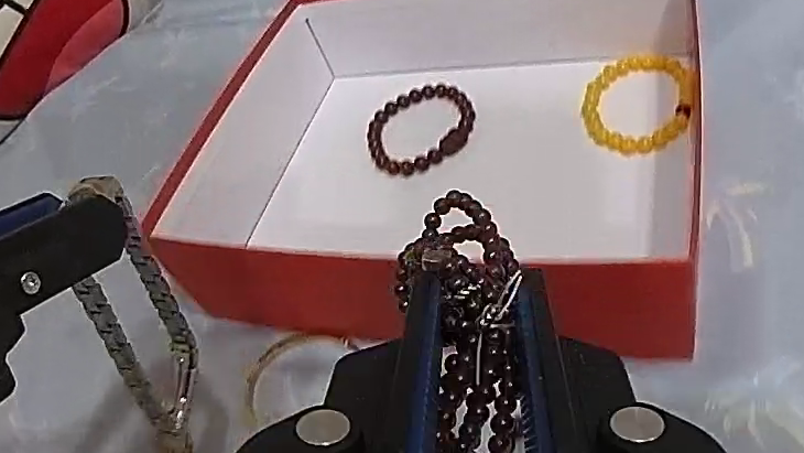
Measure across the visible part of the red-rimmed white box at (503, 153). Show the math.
Actual size ≈ 24.5 cm
Edges: (184, 150), (699, 156)
Apparent size = sqrt((699 - 184)^2 + (156 - 150)^2) = 515 px
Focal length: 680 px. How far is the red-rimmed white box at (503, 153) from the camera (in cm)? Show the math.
Distance = focal length * actual size / apparent size = 680 * 24.5 / 515 = 32.3 cm
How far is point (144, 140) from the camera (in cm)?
44.2
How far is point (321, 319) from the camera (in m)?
0.272
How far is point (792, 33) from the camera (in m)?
0.336
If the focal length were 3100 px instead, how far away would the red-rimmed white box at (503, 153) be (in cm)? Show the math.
Distance = focal length * actual size / apparent size = 3100 * 24.5 / 515 = 147.5 cm
